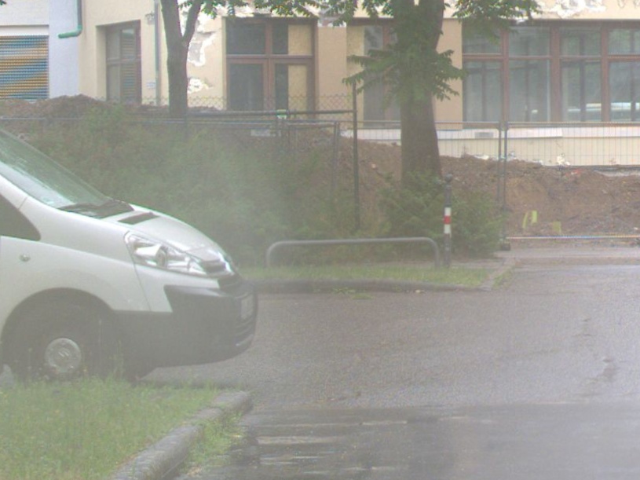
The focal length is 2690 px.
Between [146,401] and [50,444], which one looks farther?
[146,401]

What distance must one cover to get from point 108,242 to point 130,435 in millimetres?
2975

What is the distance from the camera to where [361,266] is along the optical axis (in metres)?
28.3

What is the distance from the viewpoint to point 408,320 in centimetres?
2227

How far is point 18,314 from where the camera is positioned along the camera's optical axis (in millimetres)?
16045

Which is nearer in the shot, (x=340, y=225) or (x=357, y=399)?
(x=357, y=399)

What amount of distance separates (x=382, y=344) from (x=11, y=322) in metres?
4.60

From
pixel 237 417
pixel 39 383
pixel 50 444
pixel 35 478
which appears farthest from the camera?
pixel 39 383

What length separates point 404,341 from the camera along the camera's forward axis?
67.1 feet

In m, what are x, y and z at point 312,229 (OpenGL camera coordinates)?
(-0.09, 0.13, -32.82)

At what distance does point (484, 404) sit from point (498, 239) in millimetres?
17777

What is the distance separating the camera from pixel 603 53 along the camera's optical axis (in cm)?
6408

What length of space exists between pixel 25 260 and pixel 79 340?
0.57m

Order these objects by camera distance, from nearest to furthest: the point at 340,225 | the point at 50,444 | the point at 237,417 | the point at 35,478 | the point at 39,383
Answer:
the point at 35,478
the point at 50,444
the point at 237,417
the point at 39,383
the point at 340,225

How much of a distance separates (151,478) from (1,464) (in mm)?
666

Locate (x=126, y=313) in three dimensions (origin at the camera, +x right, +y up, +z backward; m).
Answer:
(-1.16, -0.44, -16.30)

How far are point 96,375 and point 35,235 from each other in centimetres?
91

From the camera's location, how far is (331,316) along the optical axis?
2273cm

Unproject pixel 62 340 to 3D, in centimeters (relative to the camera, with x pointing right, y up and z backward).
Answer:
(-153, -59, -1612)

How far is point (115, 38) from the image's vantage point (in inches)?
2548

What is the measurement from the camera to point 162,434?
43.5 feet

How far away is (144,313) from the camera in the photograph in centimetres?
1597

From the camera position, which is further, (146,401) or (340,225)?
(340,225)
